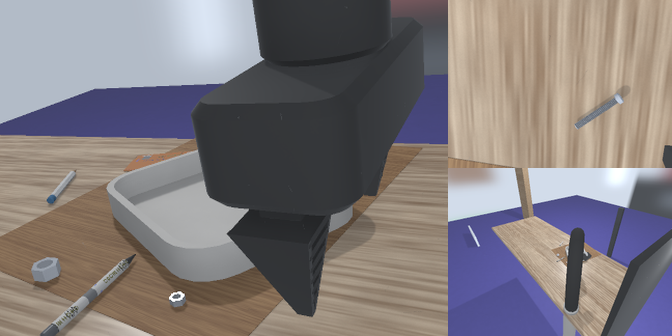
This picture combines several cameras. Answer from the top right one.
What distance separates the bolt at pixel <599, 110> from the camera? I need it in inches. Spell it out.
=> eight inches
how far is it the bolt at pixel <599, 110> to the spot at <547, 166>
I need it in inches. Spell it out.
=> two inches
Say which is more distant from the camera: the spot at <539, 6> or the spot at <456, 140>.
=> the spot at <456, 140>
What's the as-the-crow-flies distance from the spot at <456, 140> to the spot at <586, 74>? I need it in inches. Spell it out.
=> four inches
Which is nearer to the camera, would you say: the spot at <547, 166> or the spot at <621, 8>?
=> the spot at <621, 8>
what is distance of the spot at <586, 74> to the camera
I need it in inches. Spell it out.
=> eight inches
